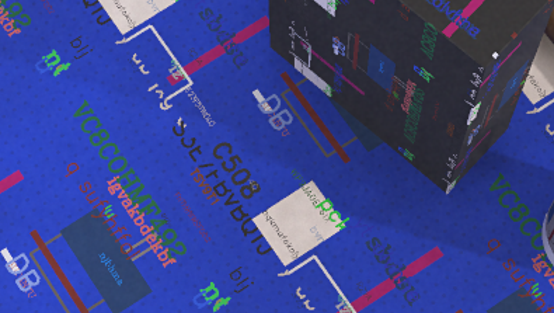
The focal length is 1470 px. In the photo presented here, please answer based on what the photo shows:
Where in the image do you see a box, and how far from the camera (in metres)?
(401,10), 0.774 metres

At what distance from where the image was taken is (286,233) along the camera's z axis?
3.070ft

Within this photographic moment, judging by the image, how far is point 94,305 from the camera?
3.023 ft

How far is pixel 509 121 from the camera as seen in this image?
94.2cm

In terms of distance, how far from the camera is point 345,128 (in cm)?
96.0

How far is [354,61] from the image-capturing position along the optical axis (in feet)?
2.897

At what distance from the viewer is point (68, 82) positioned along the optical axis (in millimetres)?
973

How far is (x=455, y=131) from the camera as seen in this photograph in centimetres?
84.9

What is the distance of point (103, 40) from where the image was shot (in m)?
0.983
